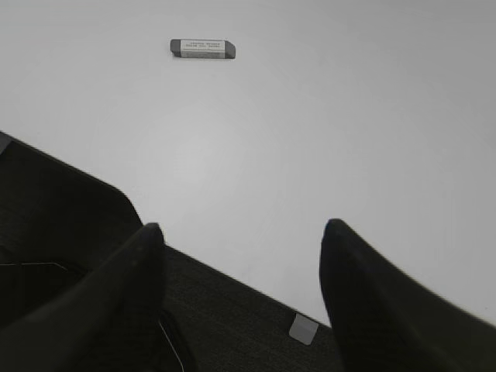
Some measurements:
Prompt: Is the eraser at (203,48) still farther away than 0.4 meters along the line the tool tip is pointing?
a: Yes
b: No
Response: b: No

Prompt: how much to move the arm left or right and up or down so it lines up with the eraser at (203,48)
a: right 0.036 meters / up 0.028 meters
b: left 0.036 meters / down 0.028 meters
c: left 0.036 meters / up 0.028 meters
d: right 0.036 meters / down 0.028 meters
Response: c: left 0.036 meters / up 0.028 meters

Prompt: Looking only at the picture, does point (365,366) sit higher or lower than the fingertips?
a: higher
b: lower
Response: b: lower

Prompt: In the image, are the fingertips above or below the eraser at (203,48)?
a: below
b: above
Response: a: below

